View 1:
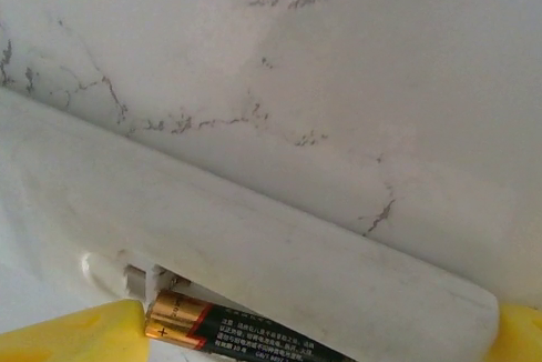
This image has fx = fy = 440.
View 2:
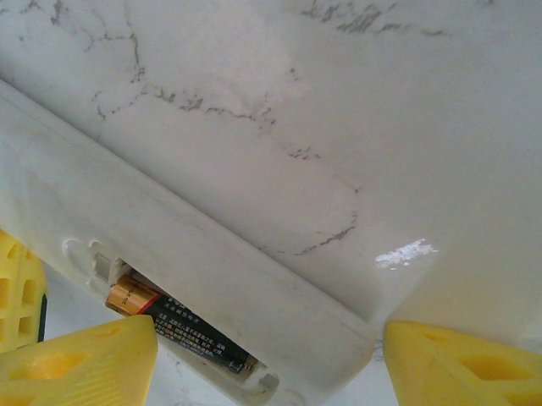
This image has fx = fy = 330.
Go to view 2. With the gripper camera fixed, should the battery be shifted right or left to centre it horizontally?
Right.
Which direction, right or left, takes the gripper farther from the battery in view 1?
Right.
